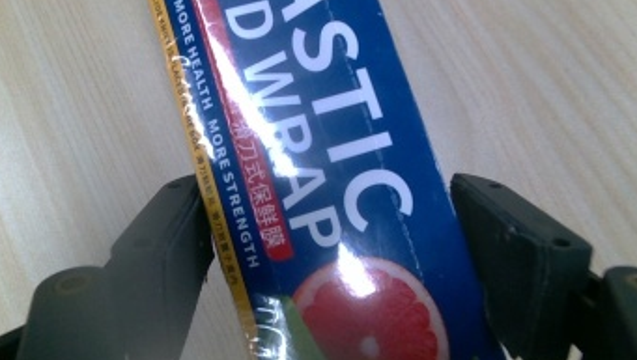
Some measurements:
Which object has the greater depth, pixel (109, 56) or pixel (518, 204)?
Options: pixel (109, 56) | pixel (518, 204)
pixel (109, 56)

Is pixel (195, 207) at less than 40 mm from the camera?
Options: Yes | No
No

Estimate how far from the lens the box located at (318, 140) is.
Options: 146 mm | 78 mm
78 mm

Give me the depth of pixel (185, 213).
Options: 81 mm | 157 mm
81 mm

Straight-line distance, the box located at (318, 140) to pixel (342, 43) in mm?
20 mm

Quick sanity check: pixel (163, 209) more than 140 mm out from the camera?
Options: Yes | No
No

